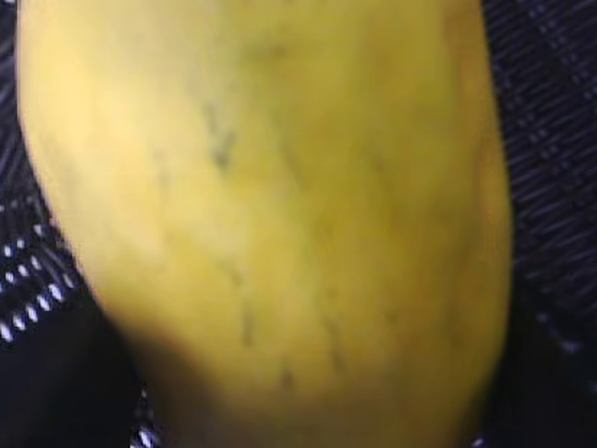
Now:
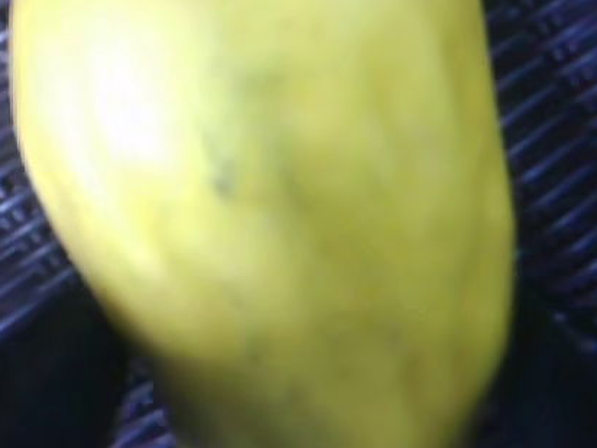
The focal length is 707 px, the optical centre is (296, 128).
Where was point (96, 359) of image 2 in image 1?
on the gripper
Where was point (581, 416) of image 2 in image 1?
on the gripper
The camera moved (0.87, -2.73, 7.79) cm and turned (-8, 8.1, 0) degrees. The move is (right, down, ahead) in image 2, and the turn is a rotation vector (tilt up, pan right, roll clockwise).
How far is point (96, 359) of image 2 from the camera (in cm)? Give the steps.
In image 1: it moves with the camera, so can't triangulate
Depth by eye ~ 10.8 cm
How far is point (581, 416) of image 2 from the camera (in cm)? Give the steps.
In image 1: it moves with the camera, so can't triangulate
Depth by eye ~ 9.3 cm
